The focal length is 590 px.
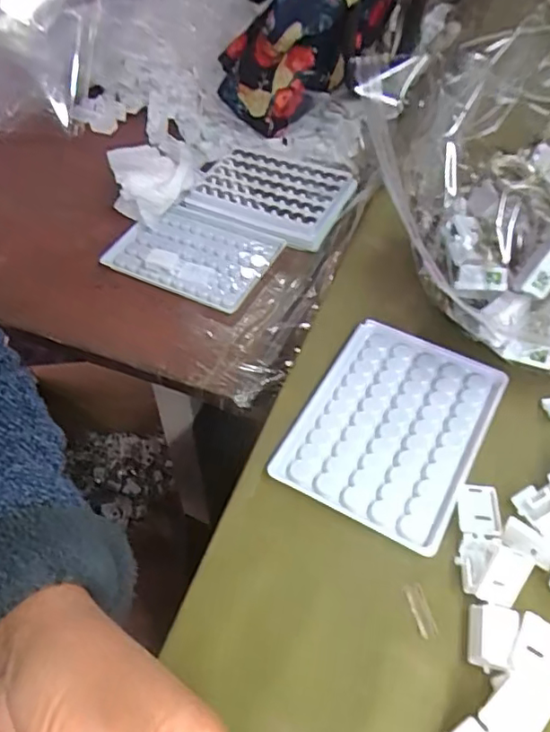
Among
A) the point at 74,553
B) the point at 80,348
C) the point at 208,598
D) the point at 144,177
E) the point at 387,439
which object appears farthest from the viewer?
the point at 144,177

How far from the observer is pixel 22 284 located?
48.5cm

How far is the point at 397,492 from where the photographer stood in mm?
310

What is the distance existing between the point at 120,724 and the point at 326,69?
54.6 centimetres

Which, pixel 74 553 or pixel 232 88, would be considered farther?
pixel 232 88

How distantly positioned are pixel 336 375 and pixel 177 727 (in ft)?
0.685

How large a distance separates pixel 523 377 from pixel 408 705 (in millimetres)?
195

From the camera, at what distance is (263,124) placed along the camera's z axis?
0.582m

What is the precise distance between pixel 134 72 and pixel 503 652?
2.135 ft

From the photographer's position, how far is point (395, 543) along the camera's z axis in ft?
0.961

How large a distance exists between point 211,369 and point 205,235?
0.461ft

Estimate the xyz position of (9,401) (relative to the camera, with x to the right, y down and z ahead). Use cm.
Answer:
(-15.4, 2.1, 33.7)

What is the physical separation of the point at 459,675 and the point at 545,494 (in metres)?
0.101

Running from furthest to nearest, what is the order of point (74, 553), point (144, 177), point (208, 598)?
1. point (144, 177)
2. point (208, 598)
3. point (74, 553)

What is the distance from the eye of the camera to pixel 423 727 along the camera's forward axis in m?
0.246

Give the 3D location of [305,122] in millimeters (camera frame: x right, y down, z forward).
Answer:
(29, -234, 575)

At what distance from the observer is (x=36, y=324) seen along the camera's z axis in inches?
17.56

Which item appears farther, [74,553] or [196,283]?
[196,283]

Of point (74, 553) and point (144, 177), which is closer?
point (74, 553)

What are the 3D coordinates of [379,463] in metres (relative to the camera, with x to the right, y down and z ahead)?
(0.056, 0.053, 0.321)

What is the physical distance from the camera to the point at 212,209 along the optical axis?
20.25 inches

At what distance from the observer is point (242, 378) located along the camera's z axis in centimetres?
41.7

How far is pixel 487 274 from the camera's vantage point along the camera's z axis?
1.037 ft
